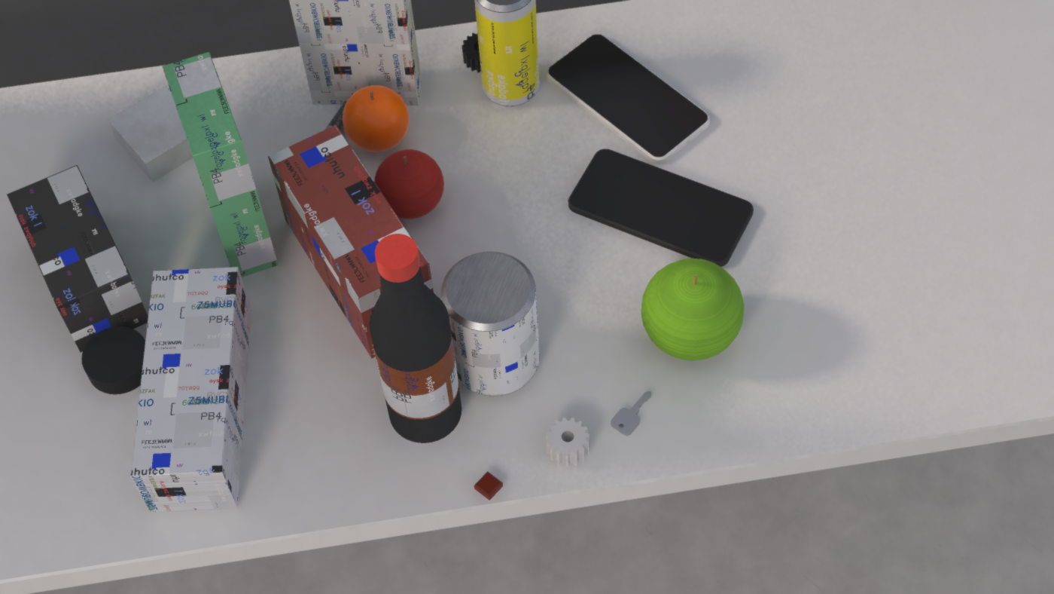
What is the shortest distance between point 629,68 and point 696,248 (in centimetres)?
21.0

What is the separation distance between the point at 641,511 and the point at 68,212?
3.004 ft

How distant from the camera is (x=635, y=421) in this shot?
1.31 m

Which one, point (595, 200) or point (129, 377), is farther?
point (595, 200)

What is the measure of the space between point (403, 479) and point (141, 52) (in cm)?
76.7

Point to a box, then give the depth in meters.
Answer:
[193, 390], 1.269 meters

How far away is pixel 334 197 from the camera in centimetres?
133.0

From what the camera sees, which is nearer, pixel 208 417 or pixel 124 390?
pixel 208 417

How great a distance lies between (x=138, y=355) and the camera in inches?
52.83

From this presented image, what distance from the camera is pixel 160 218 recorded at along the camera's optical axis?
144.2cm

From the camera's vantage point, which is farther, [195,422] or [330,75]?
[330,75]

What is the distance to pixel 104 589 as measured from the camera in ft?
6.54

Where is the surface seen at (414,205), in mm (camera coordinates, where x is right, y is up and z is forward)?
(-97, 79, 1395)

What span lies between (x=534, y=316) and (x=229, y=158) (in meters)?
0.27

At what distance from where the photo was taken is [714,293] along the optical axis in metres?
1.29

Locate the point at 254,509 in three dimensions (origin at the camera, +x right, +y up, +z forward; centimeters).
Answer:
(-21.6, -16.9, 128.3)

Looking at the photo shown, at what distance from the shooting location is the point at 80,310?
4.348ft

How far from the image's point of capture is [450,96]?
1506 mm
